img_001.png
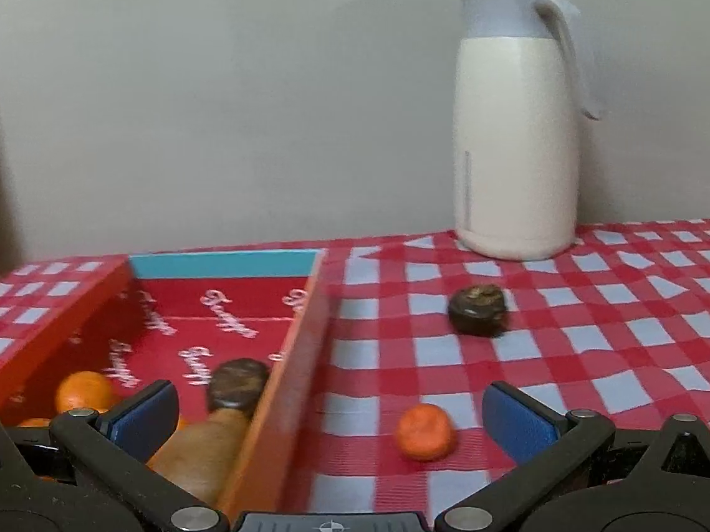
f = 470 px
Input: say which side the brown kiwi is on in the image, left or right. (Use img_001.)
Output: left
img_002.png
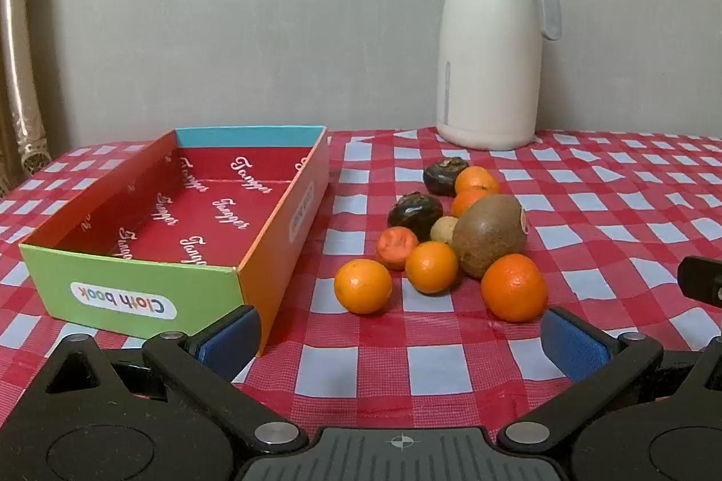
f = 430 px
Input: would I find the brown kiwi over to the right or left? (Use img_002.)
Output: right
